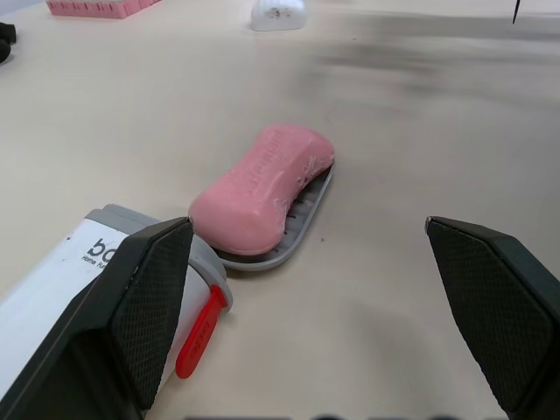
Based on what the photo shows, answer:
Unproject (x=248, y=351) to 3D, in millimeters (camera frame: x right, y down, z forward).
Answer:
(-13, 52, 125)

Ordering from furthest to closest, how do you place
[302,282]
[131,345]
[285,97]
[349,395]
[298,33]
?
[298,33], [285,97], [302,282], [349,395], [131,345]

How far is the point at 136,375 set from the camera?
63 millimetres

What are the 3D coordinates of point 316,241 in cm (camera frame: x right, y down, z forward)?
(1.6, 1.6, 16.1)

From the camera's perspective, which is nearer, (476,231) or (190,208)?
(476,231)

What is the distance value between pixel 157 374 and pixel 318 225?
10.8 centimetres

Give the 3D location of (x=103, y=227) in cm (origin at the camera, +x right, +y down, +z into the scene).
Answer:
(-6.8, 0.7, 12.9)

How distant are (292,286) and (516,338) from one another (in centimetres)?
9.0

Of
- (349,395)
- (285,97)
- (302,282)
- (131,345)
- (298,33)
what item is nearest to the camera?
(131,345)

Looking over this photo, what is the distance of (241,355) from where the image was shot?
12.4 centimetres

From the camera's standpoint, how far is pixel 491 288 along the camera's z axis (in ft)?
0.23

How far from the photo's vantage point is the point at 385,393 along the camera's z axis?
0.346ft

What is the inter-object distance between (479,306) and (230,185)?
109 millimetres

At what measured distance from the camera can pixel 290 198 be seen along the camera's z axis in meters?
0.16

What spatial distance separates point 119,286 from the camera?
0.203ft

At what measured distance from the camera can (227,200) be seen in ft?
0.48

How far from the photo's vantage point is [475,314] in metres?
0.08

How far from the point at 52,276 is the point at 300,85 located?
0.22 m

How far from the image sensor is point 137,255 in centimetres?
6.9

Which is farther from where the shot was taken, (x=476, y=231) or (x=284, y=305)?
(x=284, y=305)

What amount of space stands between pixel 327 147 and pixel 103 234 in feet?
0.39

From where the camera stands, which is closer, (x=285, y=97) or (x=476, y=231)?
(x=476, y=231)
